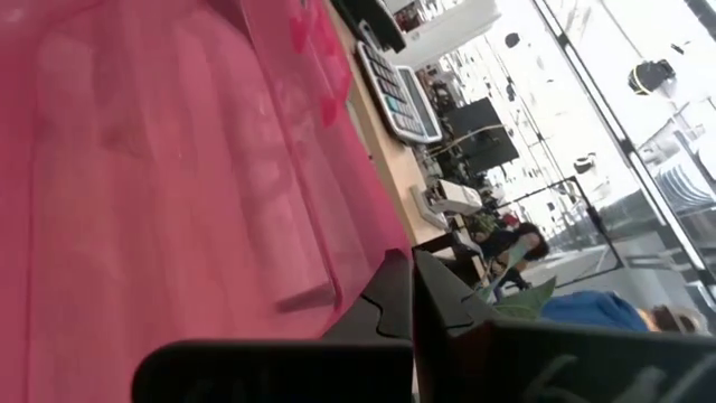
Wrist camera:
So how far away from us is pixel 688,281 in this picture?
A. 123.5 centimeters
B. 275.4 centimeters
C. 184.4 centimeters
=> B.
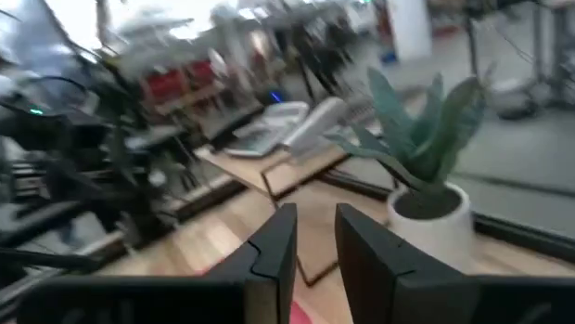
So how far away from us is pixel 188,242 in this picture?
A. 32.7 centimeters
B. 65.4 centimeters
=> B.
